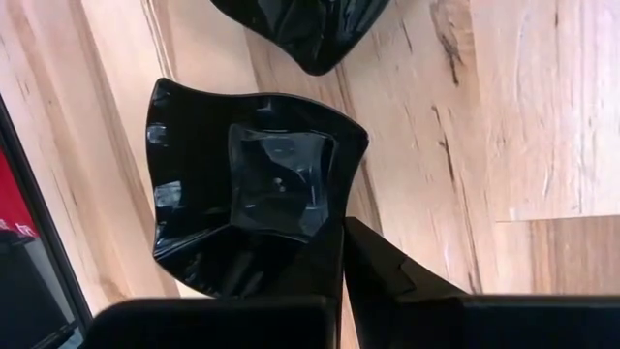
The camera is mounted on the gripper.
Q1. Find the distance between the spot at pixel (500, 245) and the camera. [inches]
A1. 5 inches

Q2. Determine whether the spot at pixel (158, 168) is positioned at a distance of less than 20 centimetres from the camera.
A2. yep

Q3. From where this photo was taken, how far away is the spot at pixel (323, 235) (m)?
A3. 0.09 metres

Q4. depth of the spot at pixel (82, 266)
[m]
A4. 0.22 metres

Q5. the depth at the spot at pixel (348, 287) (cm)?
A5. 9 centimetres

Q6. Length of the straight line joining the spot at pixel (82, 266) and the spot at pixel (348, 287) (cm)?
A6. 22 centimetres

